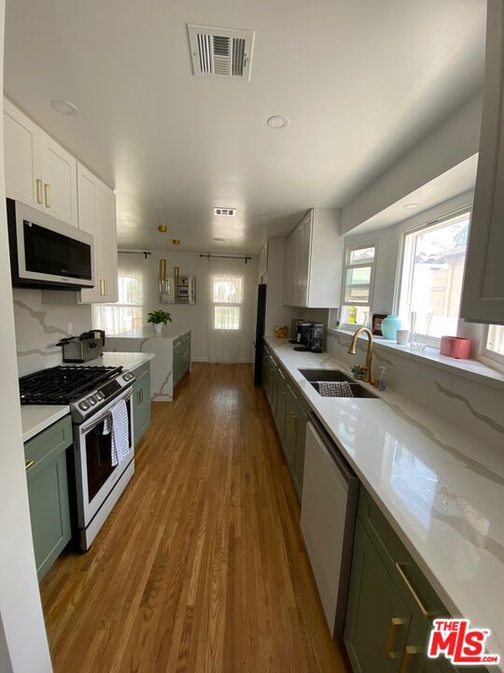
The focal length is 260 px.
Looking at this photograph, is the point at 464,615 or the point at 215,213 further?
the point at 215,213

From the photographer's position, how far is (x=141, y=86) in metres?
1.32

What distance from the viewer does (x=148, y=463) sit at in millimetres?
2443

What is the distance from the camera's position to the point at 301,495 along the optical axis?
5.78ft

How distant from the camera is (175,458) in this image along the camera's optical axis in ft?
8.31

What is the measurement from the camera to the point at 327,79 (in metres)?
1.24

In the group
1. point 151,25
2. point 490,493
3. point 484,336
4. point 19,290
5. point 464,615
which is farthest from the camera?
point 19,290

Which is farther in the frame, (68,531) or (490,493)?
(68,531)

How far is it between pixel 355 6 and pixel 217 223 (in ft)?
9.69

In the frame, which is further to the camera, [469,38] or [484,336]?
[484,336]

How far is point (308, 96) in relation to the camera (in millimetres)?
1342

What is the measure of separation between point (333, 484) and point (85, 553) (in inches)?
60.7

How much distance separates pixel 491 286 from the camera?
82 cm

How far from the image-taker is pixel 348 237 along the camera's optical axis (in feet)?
9.61

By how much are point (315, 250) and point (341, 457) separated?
233 centimetres

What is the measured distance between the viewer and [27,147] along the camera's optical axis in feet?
5.26

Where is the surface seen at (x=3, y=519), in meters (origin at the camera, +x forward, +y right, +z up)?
(0.73, -0.69, -0.51)

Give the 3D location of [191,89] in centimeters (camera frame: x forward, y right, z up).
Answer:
(133, -30, 124)

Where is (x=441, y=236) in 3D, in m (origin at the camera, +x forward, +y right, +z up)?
(1.90, 1.37, 0.72)

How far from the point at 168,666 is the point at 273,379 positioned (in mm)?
2526

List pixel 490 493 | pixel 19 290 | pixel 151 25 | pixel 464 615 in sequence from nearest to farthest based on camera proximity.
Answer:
pixel 464 615 → pixel 490 493 → pixel 151 25 → pixel 19 290

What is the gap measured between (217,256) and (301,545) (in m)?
5.54

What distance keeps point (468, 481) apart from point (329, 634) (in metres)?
1.00
